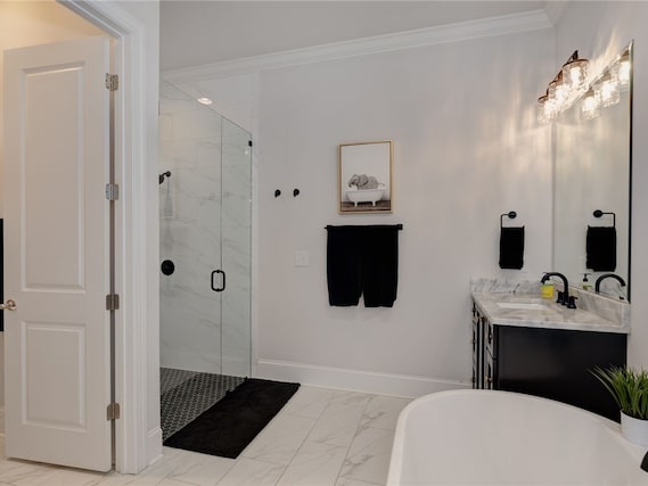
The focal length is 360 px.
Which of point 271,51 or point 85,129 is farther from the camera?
point 271,51

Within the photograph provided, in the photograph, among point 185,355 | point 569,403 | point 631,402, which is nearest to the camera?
point 631,402

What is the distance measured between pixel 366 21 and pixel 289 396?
2.92 metres

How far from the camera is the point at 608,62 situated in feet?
6.31

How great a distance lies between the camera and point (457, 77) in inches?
111

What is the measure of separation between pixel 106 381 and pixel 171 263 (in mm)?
950

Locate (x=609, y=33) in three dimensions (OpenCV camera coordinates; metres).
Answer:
(1.45, -1.06, 1.90)

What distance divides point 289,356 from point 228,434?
3.24 feet

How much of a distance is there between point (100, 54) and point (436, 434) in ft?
8.00

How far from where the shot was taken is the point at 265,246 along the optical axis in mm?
3229

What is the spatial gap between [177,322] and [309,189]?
1.51 m

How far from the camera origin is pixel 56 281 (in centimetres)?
184

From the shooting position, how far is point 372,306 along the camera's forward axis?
295cm

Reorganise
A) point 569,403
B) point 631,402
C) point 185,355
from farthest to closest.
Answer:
point 185,355
point 569,403
point 631,402

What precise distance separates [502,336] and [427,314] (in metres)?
1.11

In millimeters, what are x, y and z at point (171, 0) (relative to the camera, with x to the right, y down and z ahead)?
(-1036, -1642, 2419)

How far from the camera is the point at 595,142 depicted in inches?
82.1

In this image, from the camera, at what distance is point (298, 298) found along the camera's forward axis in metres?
3.17

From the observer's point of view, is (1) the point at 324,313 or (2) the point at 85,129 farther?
(1) the point at 324,313

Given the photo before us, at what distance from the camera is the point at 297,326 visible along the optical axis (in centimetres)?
316

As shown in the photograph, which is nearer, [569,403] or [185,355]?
[569,403]

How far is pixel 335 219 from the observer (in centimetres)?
307

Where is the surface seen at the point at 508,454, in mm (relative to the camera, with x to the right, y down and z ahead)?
(805, 928, 1625)
